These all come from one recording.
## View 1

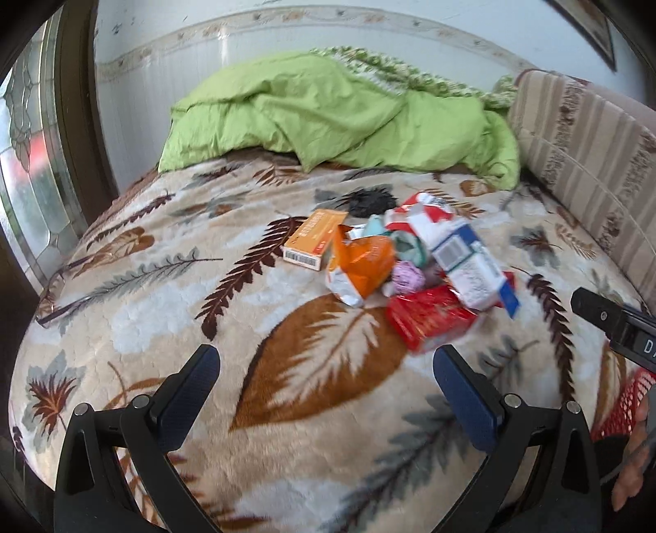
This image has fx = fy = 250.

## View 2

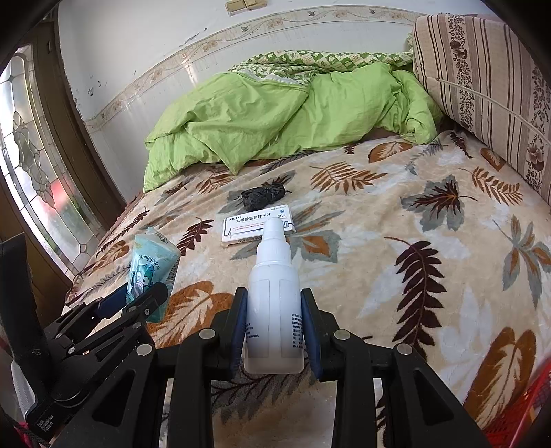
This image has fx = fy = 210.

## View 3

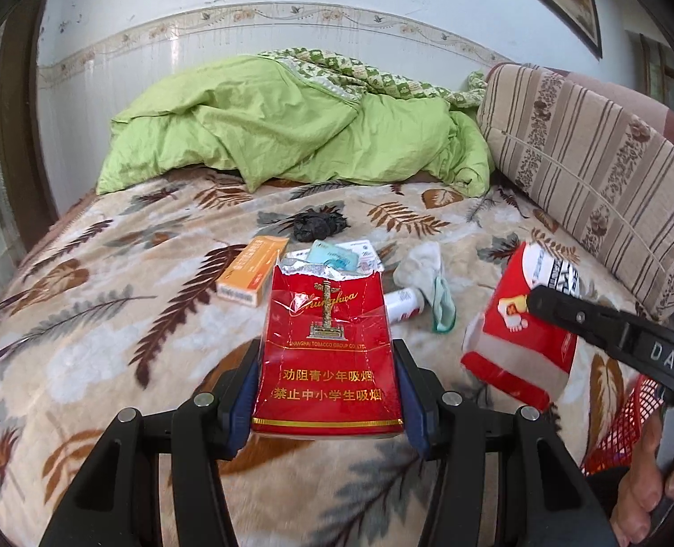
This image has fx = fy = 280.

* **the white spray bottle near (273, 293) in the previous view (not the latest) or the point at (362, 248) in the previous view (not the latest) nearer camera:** the white spray bottle near (273, 293) in the previous view (not the latest)
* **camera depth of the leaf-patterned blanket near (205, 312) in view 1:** 228 mm
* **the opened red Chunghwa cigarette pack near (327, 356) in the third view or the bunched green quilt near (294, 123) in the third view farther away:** the bunched green quilt
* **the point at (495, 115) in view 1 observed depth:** 576 mm
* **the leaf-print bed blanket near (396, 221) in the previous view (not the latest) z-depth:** 263 mm
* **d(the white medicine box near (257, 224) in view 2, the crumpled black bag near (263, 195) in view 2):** 80 mm
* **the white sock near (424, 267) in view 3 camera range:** 271 mm
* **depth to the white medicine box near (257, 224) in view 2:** 326 mm
